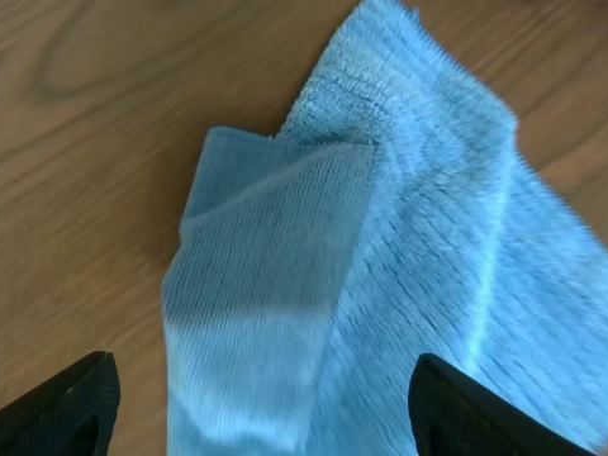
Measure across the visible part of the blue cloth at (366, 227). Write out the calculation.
Actual span ≈ 20.5 cm
Edge pixels: (179, 229), (585, 225)
Span in pixels = √((585 − 179)² + (229 − 225)²) = 406 px
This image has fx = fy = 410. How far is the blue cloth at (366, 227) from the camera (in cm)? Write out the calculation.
Distance from the camera = focal length × actual span / span in pixels = 410 × 20.5 / 406 = 20.7 cm
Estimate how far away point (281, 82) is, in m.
0.243
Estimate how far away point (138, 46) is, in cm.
25.8
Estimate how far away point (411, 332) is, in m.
0.190
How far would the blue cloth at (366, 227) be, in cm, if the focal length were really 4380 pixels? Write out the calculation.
Distance from the camera = focal length × actual span / span in pixels = 4380 × 20.5 / 406 = 221.2 cm
